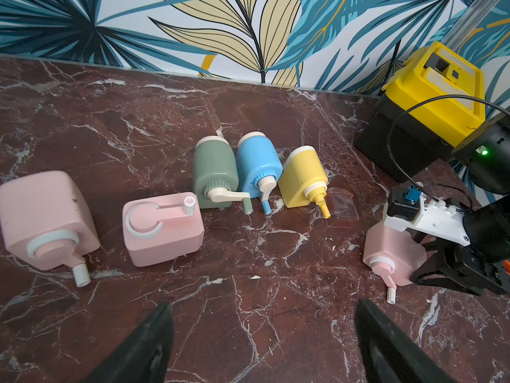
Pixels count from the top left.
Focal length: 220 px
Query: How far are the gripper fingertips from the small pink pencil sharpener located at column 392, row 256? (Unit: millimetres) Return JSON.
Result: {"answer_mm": 311}
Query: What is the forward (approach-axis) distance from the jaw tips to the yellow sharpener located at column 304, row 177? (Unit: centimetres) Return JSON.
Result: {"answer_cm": 23.6}
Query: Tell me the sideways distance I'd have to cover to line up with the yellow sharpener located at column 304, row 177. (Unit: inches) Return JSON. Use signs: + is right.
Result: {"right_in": 2.3}
